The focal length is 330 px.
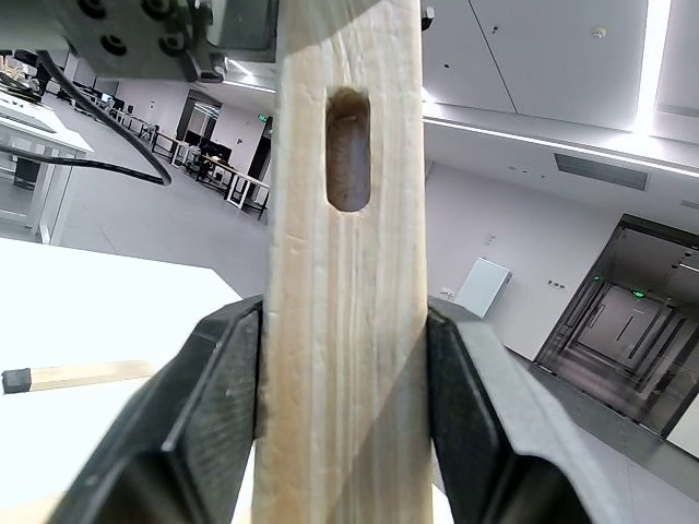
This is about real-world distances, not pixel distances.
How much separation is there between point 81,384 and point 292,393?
1.297 feet

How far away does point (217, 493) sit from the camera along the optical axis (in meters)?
0.062

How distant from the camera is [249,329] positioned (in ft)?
0.251

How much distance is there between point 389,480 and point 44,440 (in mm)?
348

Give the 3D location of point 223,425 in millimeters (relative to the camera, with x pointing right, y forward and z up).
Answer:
(-24, 64, -28)

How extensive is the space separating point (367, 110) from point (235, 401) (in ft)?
0.265

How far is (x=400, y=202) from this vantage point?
0.283 ft

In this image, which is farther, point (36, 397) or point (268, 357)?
point (36, 397)

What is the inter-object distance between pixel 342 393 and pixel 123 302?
587mm

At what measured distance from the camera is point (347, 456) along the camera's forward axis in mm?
77

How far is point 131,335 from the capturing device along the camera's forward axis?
18.53 inches

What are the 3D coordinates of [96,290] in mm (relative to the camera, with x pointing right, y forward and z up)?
(-407, 538, -16)

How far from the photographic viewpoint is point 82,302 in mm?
491

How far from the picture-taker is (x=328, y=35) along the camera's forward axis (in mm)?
92

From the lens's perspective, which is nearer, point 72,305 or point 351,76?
point 351,76

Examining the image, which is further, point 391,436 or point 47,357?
point 47,357

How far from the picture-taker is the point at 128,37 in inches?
4.09

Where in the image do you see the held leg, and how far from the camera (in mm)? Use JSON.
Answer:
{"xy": [343, 273], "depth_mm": 83}
